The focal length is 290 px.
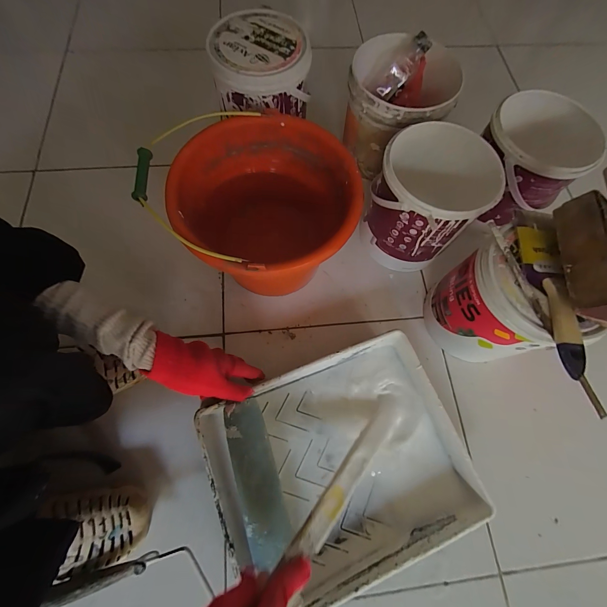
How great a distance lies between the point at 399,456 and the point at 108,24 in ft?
6.098

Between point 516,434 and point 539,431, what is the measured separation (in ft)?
0.124

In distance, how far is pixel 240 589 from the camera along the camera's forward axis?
270mm

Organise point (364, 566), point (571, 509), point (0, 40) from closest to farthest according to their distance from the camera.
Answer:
1. point (364, 566)
2. point (571, 509)
3. point (0, 40)

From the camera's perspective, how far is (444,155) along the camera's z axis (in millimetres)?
513

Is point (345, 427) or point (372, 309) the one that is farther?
point (372, 309)

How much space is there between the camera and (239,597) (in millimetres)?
262

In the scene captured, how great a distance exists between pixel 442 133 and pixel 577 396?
20.43 inches

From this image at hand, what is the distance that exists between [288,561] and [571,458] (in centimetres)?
49.4

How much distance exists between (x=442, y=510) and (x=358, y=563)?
14.0cm

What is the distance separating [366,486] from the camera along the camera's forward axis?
1.403ft

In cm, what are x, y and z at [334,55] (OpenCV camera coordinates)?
(9.3, -73.7, 85.3)

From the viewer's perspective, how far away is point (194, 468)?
0.451 m

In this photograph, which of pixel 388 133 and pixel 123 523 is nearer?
pixel 123 523

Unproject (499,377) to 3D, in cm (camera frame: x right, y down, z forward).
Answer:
(35.7, 13.4, 52.3)

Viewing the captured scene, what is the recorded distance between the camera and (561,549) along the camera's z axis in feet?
1.429

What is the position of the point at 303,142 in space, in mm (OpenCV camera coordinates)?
(0, -259, 461)

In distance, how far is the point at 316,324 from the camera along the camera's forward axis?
1.782 ft

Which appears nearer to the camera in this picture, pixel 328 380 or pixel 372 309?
pixel 328 380

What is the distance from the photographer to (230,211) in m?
0.550

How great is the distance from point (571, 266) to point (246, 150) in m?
0.477

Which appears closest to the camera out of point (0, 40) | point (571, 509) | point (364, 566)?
point (364, 566)

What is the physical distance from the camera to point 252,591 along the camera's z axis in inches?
10.67
